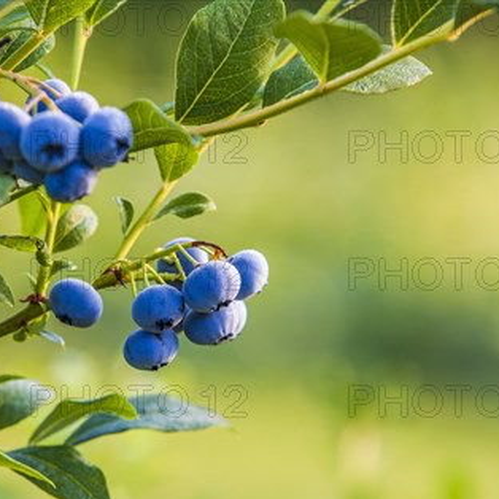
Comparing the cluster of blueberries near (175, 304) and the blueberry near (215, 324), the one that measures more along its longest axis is the cluster of blueberries.
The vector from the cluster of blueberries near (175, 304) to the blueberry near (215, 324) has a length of 12 mm.
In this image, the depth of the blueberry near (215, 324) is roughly 444 mm.
